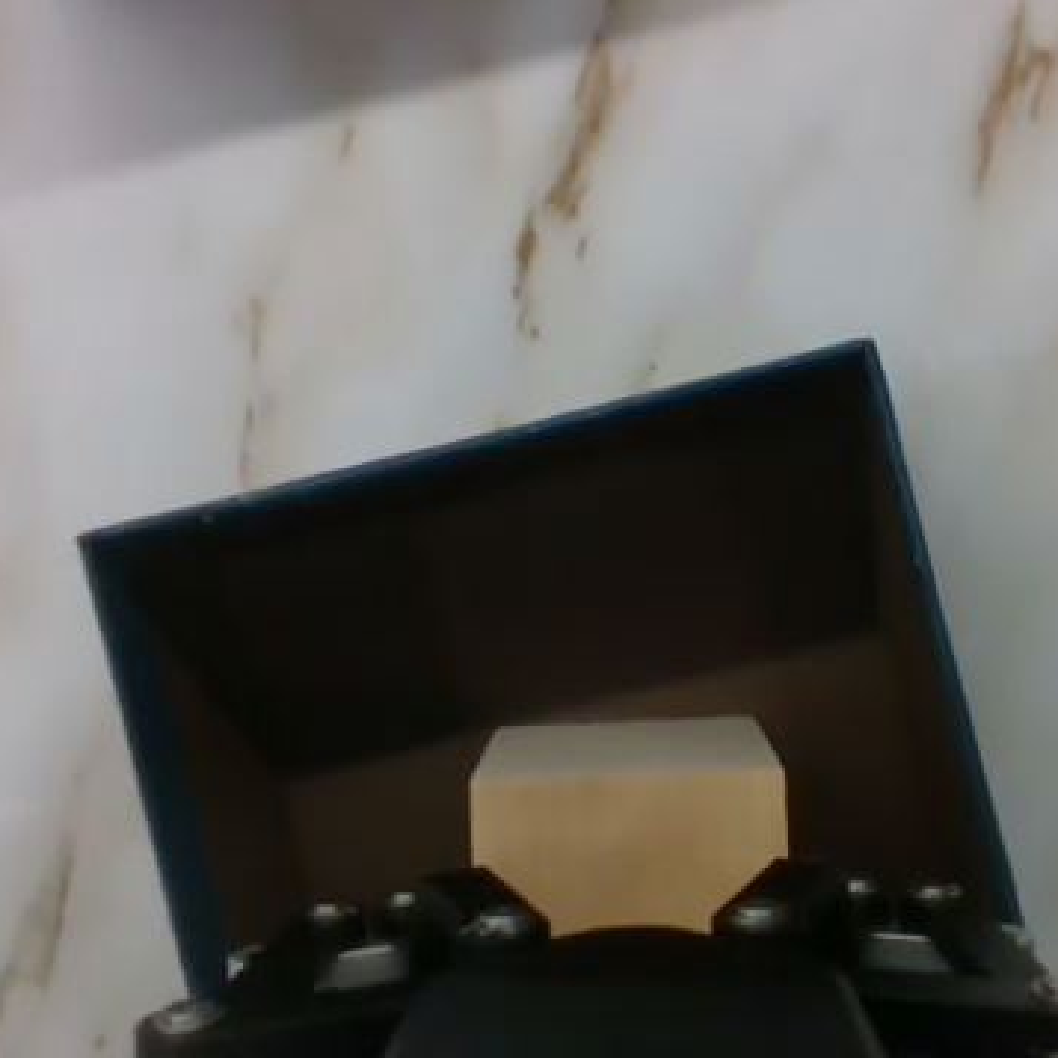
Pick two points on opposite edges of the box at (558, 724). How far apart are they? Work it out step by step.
Real span ≈ 14.5 cm
Endpoints: (151, 826), (945, 628)
Span in pixels = √((945 - 151)² + (826 - 628)²) = 818 px
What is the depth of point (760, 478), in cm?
30.6
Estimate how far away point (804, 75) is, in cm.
30.8
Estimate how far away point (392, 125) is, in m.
0.307
